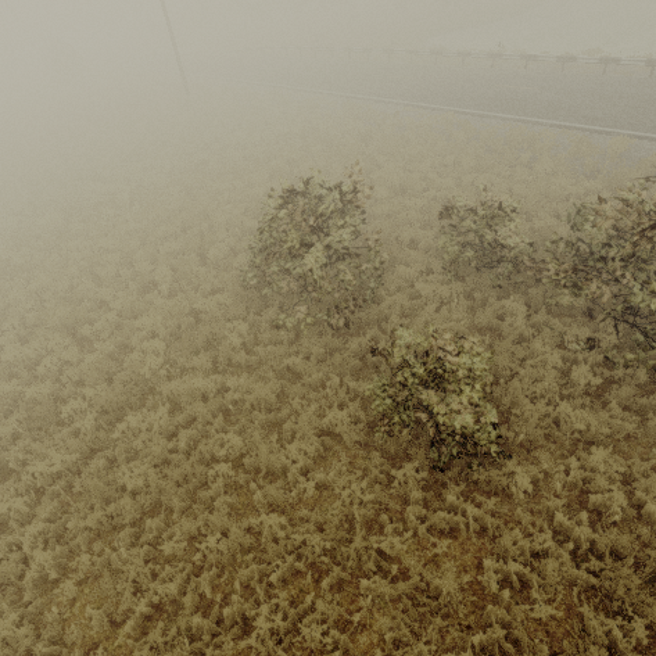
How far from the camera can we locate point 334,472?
7749 mm

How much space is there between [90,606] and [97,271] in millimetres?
9177

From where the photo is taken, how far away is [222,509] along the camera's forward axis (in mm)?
7151

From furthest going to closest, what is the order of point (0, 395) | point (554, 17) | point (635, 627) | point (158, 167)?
point (554, 17)
point (158, 167)
point (0, 395)
point (635, 627)

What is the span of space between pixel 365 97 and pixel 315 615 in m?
25.0

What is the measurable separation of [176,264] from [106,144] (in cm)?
1603

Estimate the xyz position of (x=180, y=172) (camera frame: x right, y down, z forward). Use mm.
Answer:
(-6269, -6619, 17925)

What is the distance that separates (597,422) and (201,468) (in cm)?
646

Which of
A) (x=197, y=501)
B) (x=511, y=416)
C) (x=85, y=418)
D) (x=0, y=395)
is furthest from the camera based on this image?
(x=0, y=395)

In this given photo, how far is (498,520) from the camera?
7.03 meters

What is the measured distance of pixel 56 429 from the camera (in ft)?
28.1

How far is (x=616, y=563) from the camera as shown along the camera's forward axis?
6.34 metres

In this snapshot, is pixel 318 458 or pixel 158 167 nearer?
pixel 318 458

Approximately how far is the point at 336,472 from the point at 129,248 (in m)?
10.2

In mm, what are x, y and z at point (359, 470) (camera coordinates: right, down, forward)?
(474, 2270, 7388)

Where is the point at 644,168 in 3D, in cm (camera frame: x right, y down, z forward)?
(941, -485, 1399)

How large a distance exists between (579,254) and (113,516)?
1014cm

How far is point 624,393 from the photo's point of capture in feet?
26.9

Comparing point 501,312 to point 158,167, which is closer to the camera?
point 501,312

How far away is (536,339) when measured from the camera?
9417mm

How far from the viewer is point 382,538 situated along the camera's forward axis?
652 cm

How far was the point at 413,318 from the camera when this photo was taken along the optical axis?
1070 centimetres
